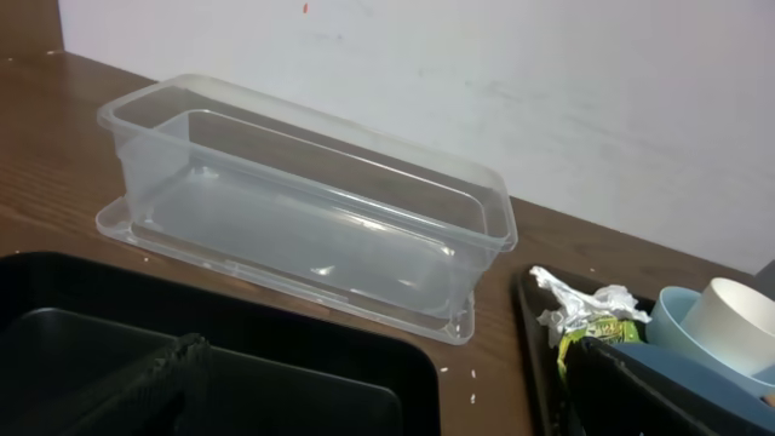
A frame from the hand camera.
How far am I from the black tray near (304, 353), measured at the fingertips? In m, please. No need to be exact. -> Approximately 0.18 meters.
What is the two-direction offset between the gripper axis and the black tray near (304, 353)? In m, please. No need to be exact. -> 0.06 meters left, 0.12 meters down.
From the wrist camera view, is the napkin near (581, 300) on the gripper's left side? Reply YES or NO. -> NO.
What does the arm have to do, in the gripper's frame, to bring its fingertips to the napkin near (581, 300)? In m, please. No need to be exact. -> 0.17 meters right, 0.15 meters down, 0.22 meters forward.
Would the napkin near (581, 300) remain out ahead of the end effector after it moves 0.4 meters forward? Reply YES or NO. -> NO.
